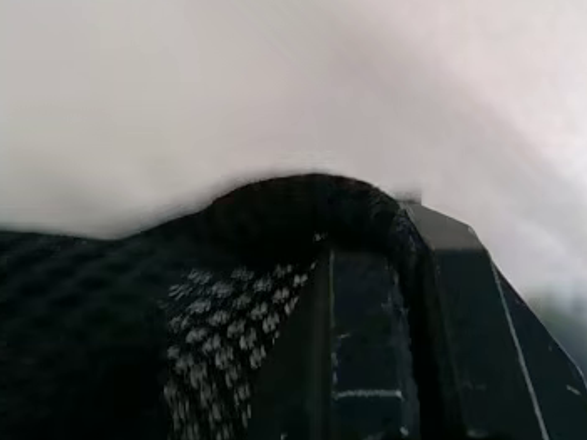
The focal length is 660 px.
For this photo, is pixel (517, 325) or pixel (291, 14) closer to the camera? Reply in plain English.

Checking pixel (517, 325) against pixel (291, 14), the one with less depth is pixel (517, 325).

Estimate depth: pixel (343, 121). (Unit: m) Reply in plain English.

From the lens, pixel (343, 121) is about 0.263 meters away.

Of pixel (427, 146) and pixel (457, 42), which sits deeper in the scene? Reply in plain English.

Between pixel (427, 146) and pixel (457, 42), the one lying at greater depth is pixel (457, 42).

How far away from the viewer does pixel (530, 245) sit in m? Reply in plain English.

The estimated depth of pixel (530, 245) from the camera is 0.283 meters.

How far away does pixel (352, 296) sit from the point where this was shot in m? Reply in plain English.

In this image, the depth of pixel (352, 296) is roughly 0.068 meters.

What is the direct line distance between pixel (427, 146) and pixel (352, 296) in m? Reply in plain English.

From pixel (427, 146) to pixel (352, 296) it is 0.221 meters.

